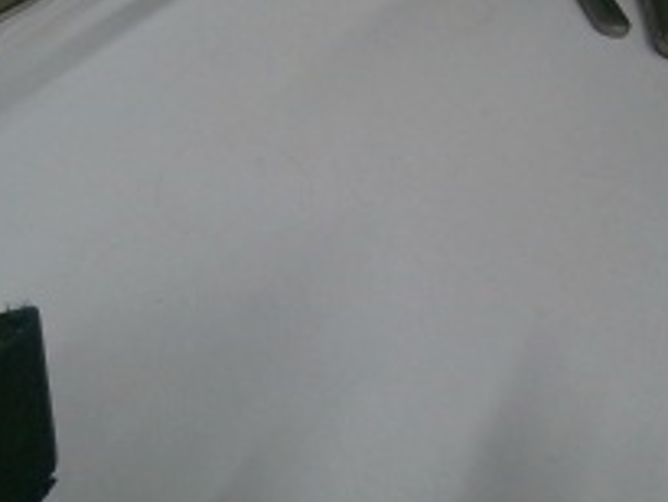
Question: distance camera the spot at pixel x=500, y=471
Round it. Spell it out.
Answer: Six inches

Question: Tell me the distance between the camera and the spot at pixel x=314, y=467. Round it. Spell it out.
Answer: Five inches

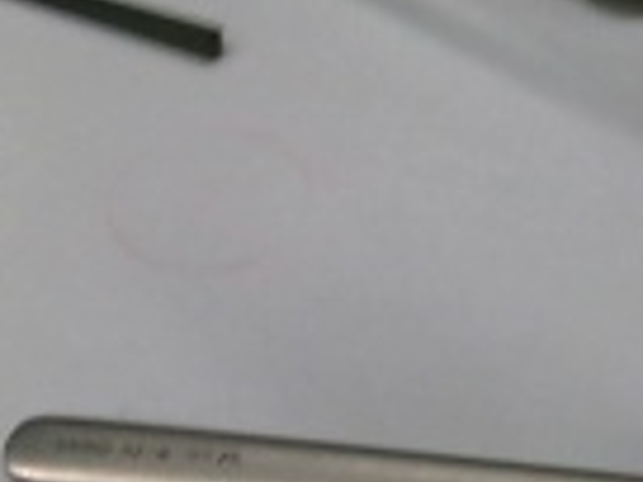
Question: distance camera the spot at pixel x=130, y=111
Round it. Spell it out.
Answer: Nine inches

Question: Tell me the distance between the camera and the spot at pixel x=40, y=347. Round it. Spell it out.
Answer: Seven inches

